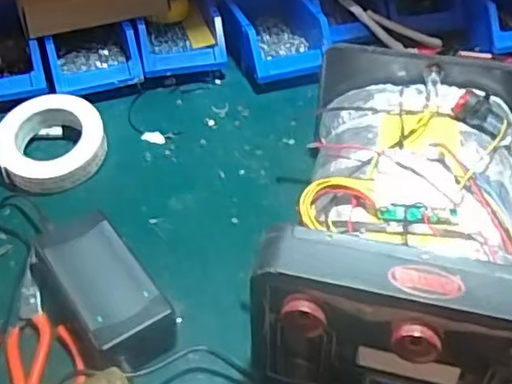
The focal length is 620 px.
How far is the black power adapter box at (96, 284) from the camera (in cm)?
56.4
